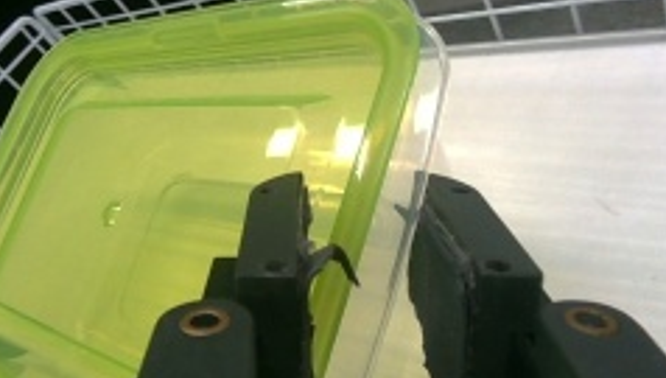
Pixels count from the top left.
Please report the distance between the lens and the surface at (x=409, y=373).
14.4 cm
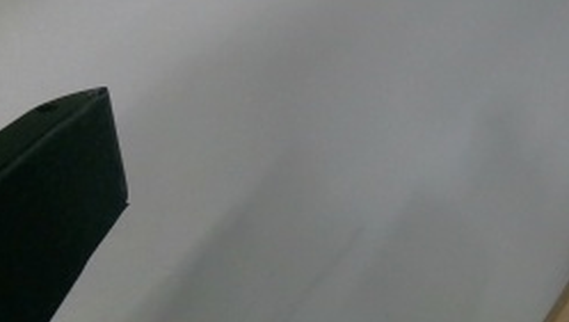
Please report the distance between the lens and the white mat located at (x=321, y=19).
15.4 cm
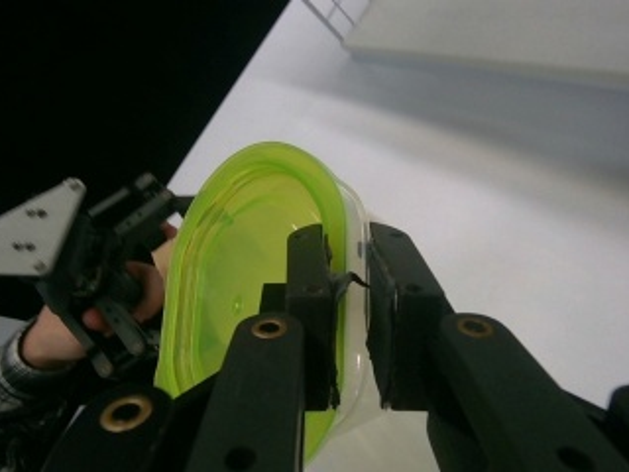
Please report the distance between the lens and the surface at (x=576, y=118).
20.1 cm
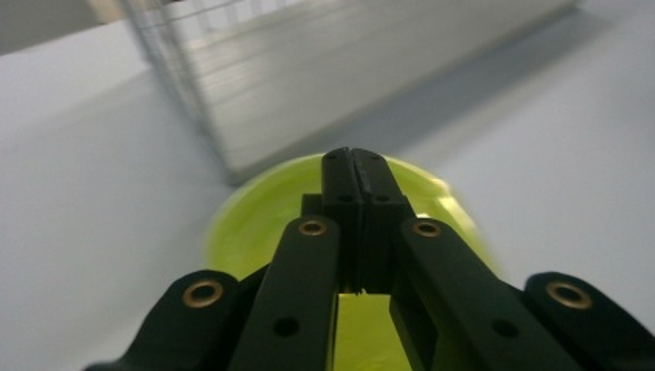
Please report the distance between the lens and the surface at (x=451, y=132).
24.6 cm
